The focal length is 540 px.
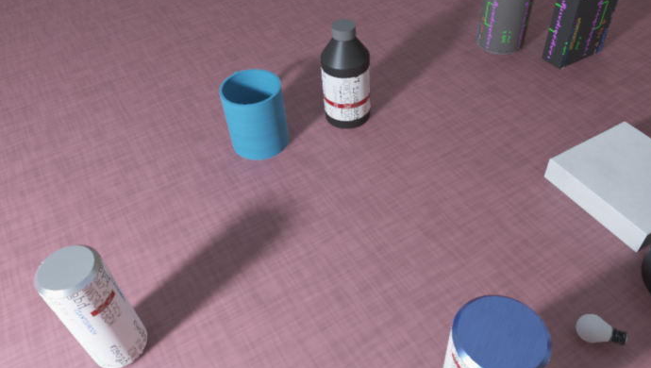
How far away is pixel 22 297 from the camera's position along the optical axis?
594 millimetres

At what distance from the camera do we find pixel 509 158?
69.0cm

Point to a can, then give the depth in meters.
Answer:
(506,9), 0.792 meters

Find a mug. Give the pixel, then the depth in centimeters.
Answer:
[257,121], 67.4 centimeters

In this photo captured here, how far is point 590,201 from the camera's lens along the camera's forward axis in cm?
61.0

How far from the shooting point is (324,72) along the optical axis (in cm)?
70.4

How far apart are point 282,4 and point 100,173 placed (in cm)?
47.6

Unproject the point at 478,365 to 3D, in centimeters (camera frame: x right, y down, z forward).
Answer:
(11.1, 13.2, 39.1)

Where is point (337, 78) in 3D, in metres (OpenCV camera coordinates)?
(0.015, -0.134, 0.694)

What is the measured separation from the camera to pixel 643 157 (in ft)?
2.078

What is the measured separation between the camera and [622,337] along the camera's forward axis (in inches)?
19.48

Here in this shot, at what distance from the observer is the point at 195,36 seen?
0.947 metres

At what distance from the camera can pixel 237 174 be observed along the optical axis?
2.311 feet

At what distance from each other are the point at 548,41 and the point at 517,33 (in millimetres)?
47

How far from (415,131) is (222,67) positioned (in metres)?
0.338
